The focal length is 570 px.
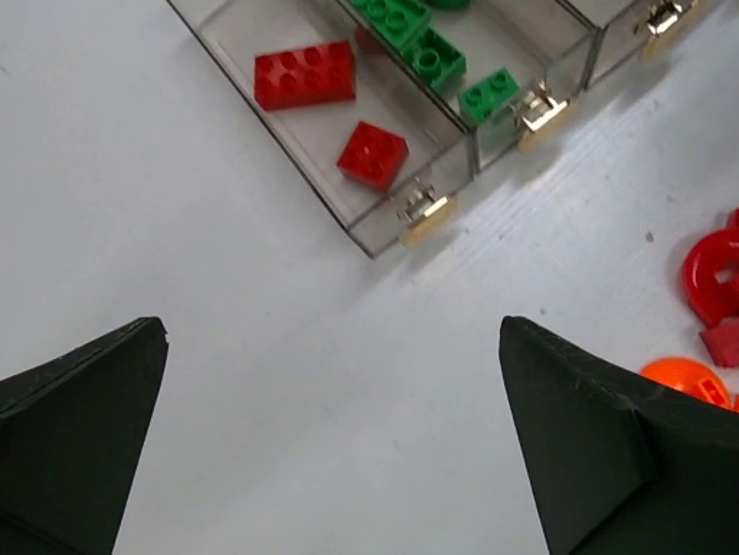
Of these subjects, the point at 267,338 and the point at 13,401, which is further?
the point at 267,338

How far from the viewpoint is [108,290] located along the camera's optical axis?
0.38m

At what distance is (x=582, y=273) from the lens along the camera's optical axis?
1.038 feet

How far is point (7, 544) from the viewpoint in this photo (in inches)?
3.25

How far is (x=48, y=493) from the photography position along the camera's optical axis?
93 millimetres

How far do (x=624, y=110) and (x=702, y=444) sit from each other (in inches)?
12.09

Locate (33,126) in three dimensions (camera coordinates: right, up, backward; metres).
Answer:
(-0.256, 0.115, -0.416)

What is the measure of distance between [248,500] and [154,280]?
153 mm

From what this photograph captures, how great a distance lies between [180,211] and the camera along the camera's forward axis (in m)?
0.38

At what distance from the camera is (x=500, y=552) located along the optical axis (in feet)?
0.98

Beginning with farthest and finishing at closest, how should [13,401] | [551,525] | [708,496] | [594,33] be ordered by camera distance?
[594,33] → [551,525] → [13,401] → [708,496]

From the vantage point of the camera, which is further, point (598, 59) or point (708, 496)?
point (598, 59)

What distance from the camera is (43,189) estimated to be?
403mm

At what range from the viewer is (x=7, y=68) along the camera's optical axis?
17.00 inches

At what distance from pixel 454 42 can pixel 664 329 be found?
211mm

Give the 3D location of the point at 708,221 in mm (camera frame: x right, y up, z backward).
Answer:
(183, 30, -308)

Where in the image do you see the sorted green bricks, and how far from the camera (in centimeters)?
[385, 9], 35.4 centimeters

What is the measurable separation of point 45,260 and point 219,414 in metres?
0.17
